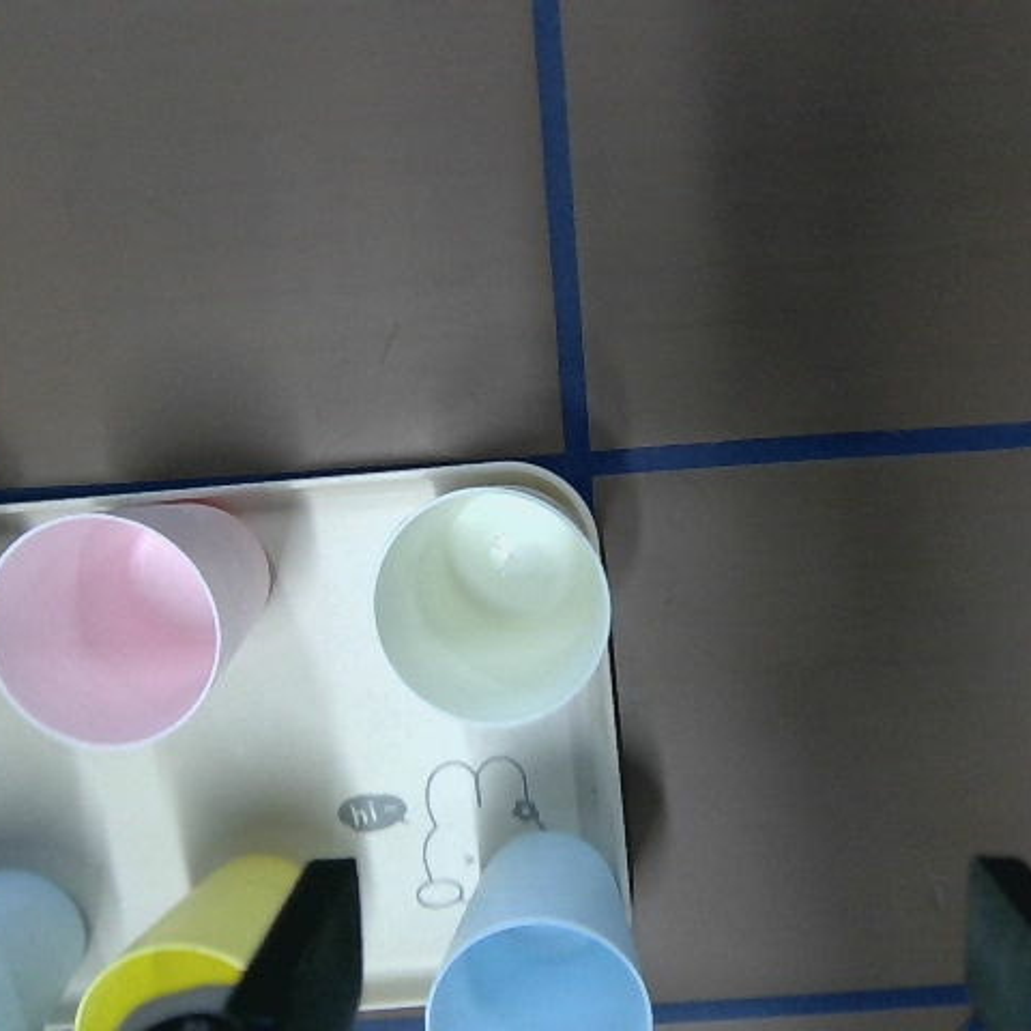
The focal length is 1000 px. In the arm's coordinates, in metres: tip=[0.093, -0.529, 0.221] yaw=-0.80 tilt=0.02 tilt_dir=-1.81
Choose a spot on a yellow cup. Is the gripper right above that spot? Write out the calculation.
Yellow cup: at (200, 946)
Spot straight below the gripper: (625, 586)
Gap right in the picture ≈ -0.146 m
Gap up in the picture ≈ -0.103 m
Picture right, in the arm's axes = (cos(yaw), sin(yaw)) = (cos(-0.80), sin(-0.80)) = (0.697, -0.717)
Picture up, in the arm's axes = (-sin(yaw), cos(yaw)) = (0.717, 0.697)
Move = gap right × picture right + gap up × picture up = -0.146 × (0.697, -0.717) + (-0.103) × (0.717, 0.697) = (-0.176, 0.033) m
Goal = tip + move = (0.093, -0.529) + (-0.176, 0.033) = (-0.083, -0.496) m
Length of the move = √((-0.176)² + 0.033²) = 0.179 m
Lined up (within 0.02 m)? 0.179 ≥ 0.02, so no
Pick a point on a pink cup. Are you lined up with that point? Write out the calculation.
Pink cup: at (114, 613)
Spot straight below the gripper: (625, 586)
Gap right in the picture ≈ -0.191 m
Gap up in the picture ≈ 0.000 m
Picture right, in the arm's axes = (cos(yaw), sin(yaw)) = (cos(-0.80), sin(-0.80)) = (0.697, -0.717)
Picture up, in the arm's axes = (-sin(yaw), cos(yaw)) = (0.717, 0.697)
Move = gap right × picture right + gap up × picture up = -0.191 × (0.697, -0.717) + 0.000 × (0.717, 0.697) = (-0.133, 0.137) m
Goal = tip + move = (0.093, -0.529) + (-0.133, 0.137) = (-0.040, -0.392) m
Length of the move = √((-0.133)² + 0.137²) = 0.191 m
Lined up (within 0.02 m)? 0.191 ≥ 0.02, so no
